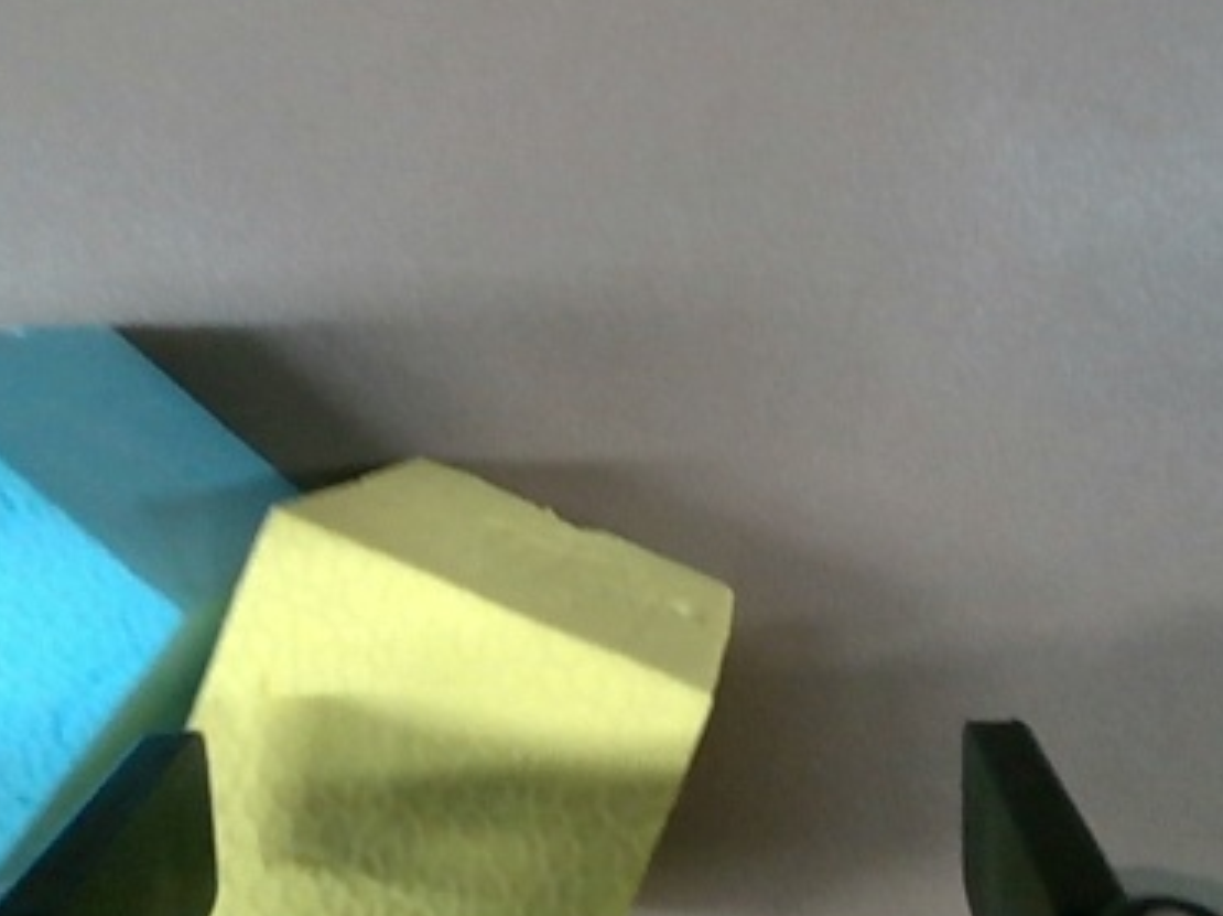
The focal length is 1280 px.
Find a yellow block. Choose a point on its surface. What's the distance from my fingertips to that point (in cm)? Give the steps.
Where the fingertips would meet: at (590, 742), depth: about 16.4 cm
Yellow block: at (457, 686), depth: about 15.7 cm
Ahead = object depth - fingertip depth = 15.7 - 16.4 = -0.7 cm
Right of the fingertips: about -1.6 cm
Down from the fingertips: about -0.9 cm
Straight-line distance = sqrt(ahead^2 + right^2 + down^2) = sqrt((-0.7)^2 + (-1.6)^2 + (-0.9)^2) = 2.0 cm
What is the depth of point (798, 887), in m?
0.214
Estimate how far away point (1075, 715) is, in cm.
21.1
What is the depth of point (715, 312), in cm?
21.8
